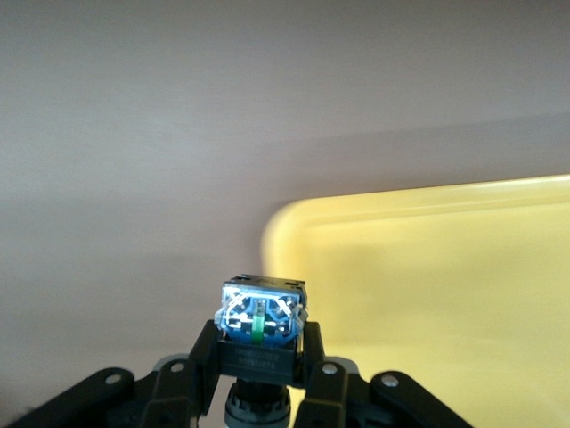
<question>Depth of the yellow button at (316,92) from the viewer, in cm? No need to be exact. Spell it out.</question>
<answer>Yellow button not found</answer>
<question>How far does the point at (305,225) lie from the point of view of this shot, in cm? No need to be exact. Spell it out.</question>
<answer>Twenty-four centimetres</answer>
<question>Can the camera see the tray right now? Yes or no?</question>
<answer>Yes</answer>
